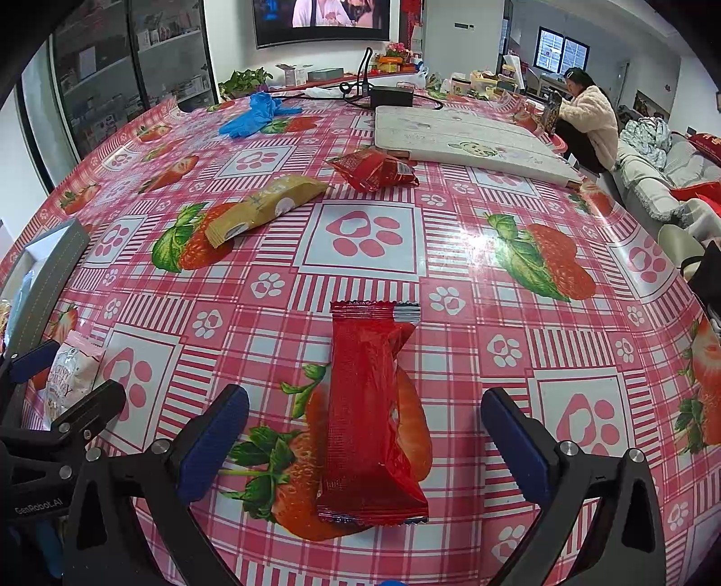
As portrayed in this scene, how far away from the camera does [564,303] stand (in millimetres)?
141

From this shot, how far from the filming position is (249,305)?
0.141 metres

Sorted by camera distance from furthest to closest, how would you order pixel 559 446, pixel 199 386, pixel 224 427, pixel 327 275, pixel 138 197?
pixel 138 197, pixel 327 275, pixel 199 386, pixel 224 427, pixel 559 446

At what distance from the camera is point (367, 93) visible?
343 mm

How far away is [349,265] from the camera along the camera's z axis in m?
0.156

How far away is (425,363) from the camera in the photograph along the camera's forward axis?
0.123m

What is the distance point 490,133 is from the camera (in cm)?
28.3

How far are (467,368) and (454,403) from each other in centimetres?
1.8

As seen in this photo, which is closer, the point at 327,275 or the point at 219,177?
the point at 327,275

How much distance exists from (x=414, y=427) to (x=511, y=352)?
62 mm

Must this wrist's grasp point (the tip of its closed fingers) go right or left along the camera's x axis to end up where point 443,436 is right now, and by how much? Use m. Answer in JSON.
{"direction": "right", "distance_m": 0.032}

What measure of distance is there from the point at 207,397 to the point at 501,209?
236 millimetres

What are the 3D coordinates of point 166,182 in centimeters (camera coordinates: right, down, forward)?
(-22.9, -14.7, 24.0)

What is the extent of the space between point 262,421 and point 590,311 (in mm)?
199

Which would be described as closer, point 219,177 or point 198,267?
point 198,267

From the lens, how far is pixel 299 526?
82 mm

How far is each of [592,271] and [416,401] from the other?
0.564 feet

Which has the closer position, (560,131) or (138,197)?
(138,197)

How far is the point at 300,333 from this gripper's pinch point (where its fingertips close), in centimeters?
4.0

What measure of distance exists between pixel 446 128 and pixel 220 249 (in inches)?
11.40

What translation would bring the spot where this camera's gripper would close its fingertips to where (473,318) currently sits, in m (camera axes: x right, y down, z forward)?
(0.056, -0.031, 0.007)

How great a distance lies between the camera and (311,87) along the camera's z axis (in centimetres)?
167.8

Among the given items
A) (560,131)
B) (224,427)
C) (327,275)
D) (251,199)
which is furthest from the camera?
(560,131)

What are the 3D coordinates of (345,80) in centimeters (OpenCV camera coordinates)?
(-15.8, -205.6, 189.1)

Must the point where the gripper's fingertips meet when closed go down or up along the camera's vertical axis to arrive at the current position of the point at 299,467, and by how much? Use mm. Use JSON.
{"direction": "down", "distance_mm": 27}

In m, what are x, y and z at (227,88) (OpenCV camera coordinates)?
(-0.957, -1.556, 1.325)

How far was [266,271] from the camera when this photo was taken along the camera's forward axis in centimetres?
15.5
